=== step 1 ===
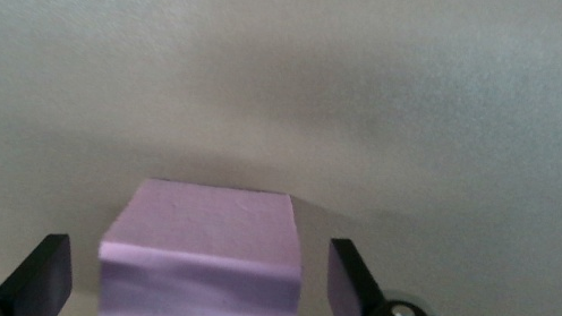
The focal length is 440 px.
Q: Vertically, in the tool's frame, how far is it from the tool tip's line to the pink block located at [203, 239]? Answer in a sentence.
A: The TCP, moving up or down in the tool frame to center on the pink block located at [203, 239], needs to go 1.7 cm up.
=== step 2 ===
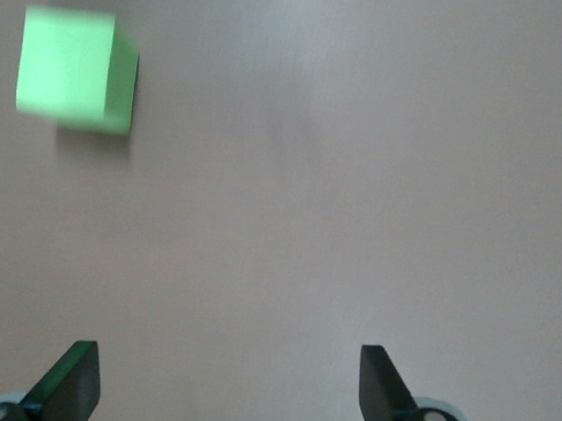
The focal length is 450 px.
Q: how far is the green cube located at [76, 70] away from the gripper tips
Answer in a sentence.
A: Distance from the claw tips to the green cube located at [76, 70] is estimated at 21.6 cm.
